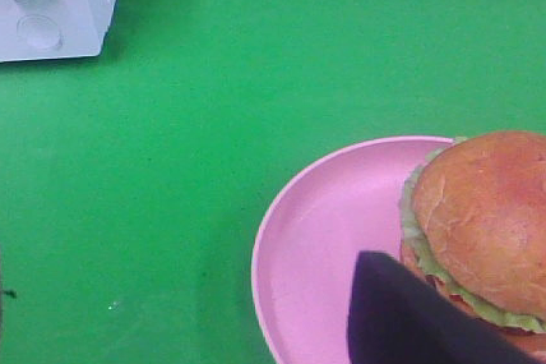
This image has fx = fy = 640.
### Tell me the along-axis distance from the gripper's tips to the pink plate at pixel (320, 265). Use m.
0.227 m

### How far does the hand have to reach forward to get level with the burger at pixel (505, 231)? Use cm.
14.9 cm

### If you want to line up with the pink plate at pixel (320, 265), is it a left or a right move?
Right

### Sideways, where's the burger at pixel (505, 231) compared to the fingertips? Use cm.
Right by 14.9 cm

